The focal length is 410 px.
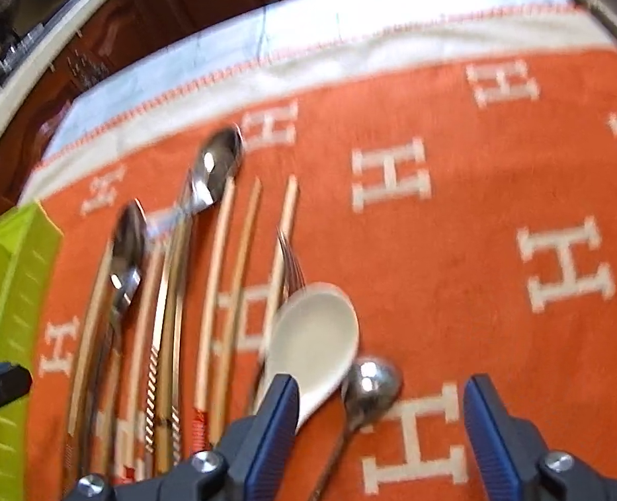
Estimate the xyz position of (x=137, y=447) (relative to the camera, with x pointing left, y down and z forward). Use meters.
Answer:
(0.097, 0.102, 0.187)

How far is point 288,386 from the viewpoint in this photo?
0.354 feet

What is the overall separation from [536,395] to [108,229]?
0.30m

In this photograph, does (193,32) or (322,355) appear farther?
(193,32)

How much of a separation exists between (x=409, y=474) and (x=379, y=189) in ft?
0.46

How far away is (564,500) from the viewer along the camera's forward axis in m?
0.06

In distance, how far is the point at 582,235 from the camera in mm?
158

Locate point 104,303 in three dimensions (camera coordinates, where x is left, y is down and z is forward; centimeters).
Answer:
(13.5, 3.2, 24.0)

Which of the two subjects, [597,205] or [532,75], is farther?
[532,75]

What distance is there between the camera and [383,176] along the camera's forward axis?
0.706 feet

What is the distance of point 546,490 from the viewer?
62 millimetres

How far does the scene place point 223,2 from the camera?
882 mm

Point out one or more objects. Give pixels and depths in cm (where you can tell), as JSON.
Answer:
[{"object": "tray", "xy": [3, 318]}, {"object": "small metal spoon", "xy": [372, 385], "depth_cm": 15.3}]

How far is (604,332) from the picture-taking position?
5.28 inches

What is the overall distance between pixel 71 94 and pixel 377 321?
2.334ft

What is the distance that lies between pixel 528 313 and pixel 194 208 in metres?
0.20

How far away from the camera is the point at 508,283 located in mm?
161

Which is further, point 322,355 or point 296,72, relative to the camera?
point 296,72
